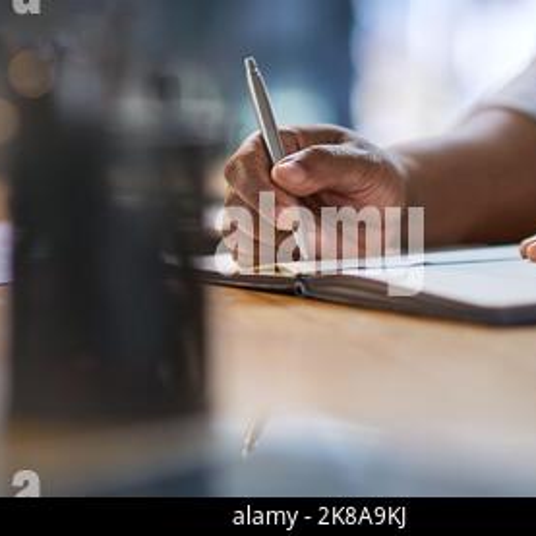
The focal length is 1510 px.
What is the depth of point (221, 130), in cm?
86.8
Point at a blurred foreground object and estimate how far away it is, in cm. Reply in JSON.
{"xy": [101, 262], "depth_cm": 71.7}
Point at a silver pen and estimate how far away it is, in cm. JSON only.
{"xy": [269, 130], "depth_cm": 85.0}
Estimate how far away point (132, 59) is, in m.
0.784
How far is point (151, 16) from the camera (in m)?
0.773
